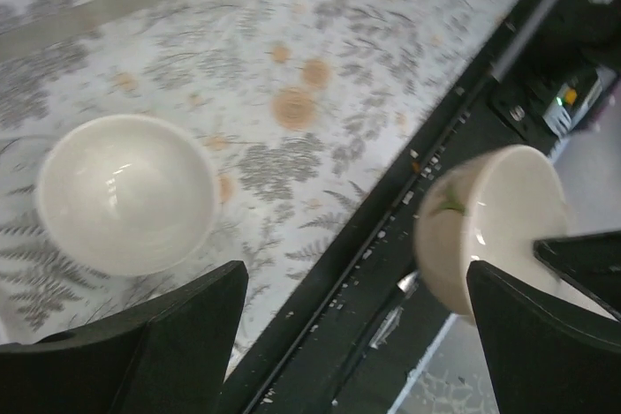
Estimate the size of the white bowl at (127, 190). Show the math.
Physical size ≈ 11.5 cm
Edge pixels: (127, 115), (127, 274)
Size in the image = 274 - 115 = 159 px
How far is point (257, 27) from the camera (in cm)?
35.2
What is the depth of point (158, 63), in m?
0.325
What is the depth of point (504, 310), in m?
0.112
